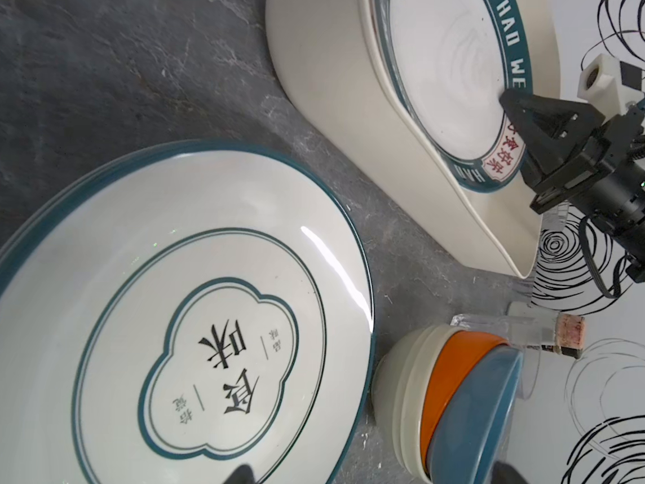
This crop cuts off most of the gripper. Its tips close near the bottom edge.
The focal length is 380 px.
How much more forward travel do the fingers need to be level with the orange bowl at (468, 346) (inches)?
roughly 6.2 in
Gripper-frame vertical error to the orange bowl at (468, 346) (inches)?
down: 3.4 in
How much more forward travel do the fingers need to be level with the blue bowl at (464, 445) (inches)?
roughly 4.1 in
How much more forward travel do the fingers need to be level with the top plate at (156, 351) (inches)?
roughly 2.7 in
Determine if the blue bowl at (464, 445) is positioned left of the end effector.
nope
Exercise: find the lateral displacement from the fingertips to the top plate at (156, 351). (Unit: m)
left: 0.092 m
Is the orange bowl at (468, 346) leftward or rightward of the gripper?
right
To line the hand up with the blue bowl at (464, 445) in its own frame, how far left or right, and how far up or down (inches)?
right: 2.3 in and down: 4.5 in
